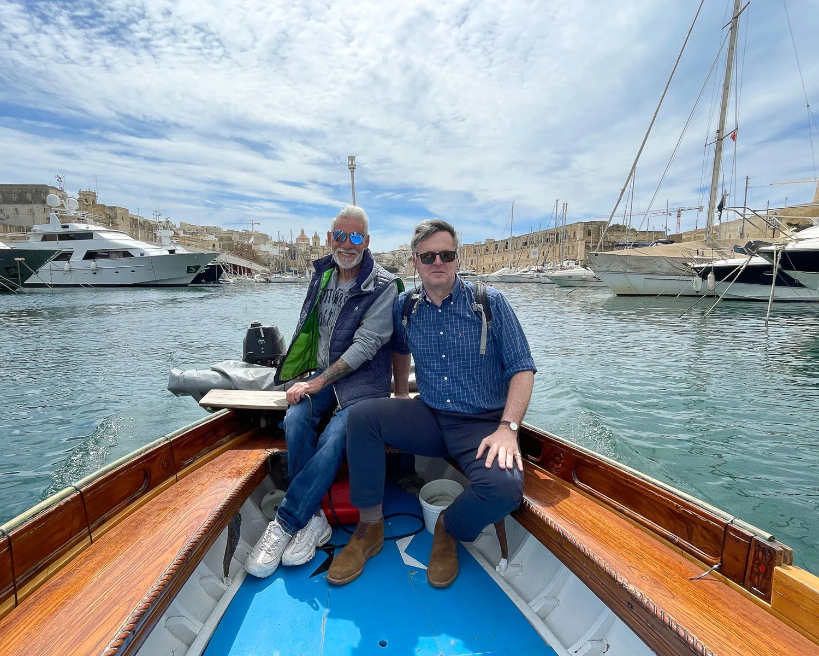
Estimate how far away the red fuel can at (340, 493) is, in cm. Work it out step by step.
Edges: (342, 464), (357, 523)
Real size: about 36.3 cm
Size in the image = sqrt((357 - 342)^2 + (523 - 464)^2) = 61 px
Focal length: about 440 px
Depth = focal length * real size / size in the image = 440 * 36.3 / 61 = 261.8 cm
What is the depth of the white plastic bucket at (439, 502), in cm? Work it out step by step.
Edges: (457, 482), (426, 529)
Real size: about 34.5 cm
Size in the image = sqrt((457 - 426)^2 + (529 - 482)^2) = 56 px
Depth = focal length * real size / size in the image = 440 * 34.5 / 56 = 271.1 cm
